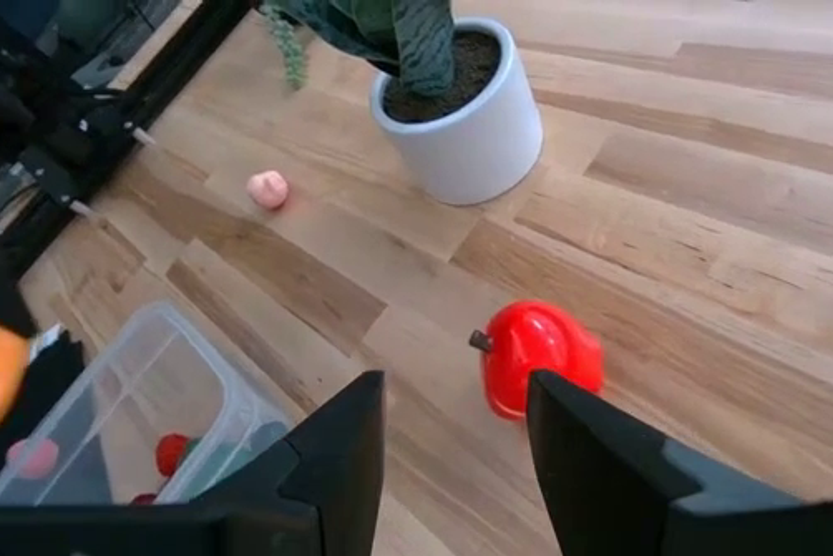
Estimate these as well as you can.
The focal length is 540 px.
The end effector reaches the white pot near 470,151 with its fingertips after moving 2.5 centimetres to the right, 2.6 centimetres up and 23.7 centimetres forward.
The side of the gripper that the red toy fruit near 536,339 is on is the right.
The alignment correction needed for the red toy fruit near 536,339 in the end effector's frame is 4.7 centimetres to the right and 4.8 centimetres down.
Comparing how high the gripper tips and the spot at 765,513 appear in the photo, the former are higher.
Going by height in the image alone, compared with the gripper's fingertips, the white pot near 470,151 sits higher.
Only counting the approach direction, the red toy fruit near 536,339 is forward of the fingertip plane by 13.0 centimetres.
